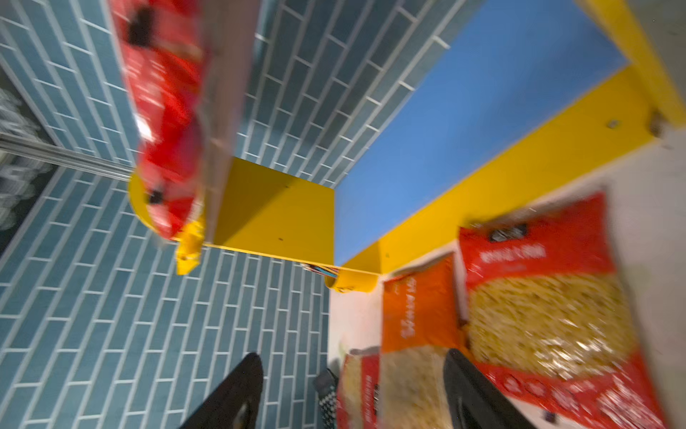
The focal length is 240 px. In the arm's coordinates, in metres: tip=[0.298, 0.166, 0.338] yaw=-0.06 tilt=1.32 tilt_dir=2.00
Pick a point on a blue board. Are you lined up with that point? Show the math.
Blue board: pixel (530, 55)
Going straight down, the gripper lands at: (633, 371)
Offset right in the image ~ 0.074 m (measured in the arm's xy plane; from this camera angle, the point appears left of the landing spot)
Offset up in the image ~ 0.263 m
Image right, in the arm's axes = (cos(yaw), sin(yaw)) = (cos(-0.06), sin(-0.06)) = (0.998, -0.060)
Image up, in the arm's axes = (-sin(yaw), cos(yaw)) = (0.060, 0.998)
Move = offset right * image right + offset up * image up = 0.074 * (0.998, -0.060) + 0.263 * (0.060, 0.998) = (0.090, 0.258) m
New position = tip + move = (0.298, 0.166) + (0.090, 0.258) = (0.388, 0.424) m
Distance to move = sqrt(0.090**2 + 0.258**2) = 0.273 m
Lined up (within 0.02 m)? 0.273 >= 0.02, so no
